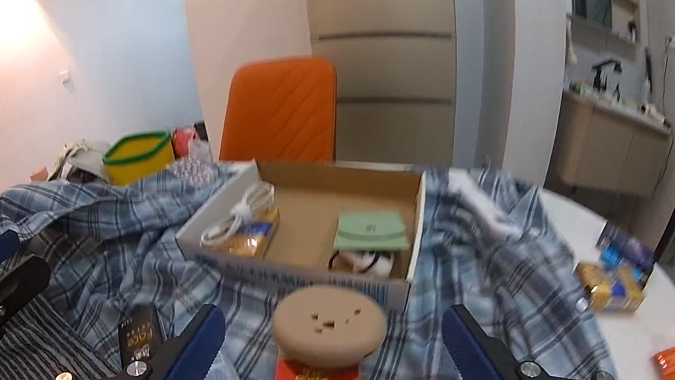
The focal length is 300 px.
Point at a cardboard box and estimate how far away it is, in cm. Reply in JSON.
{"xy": [310, 192], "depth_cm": 40.1}
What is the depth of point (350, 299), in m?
0.22
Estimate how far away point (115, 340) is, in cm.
21.4
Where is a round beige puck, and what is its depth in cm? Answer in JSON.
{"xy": [324, 326], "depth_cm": 18.9}
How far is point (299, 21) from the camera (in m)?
1.28
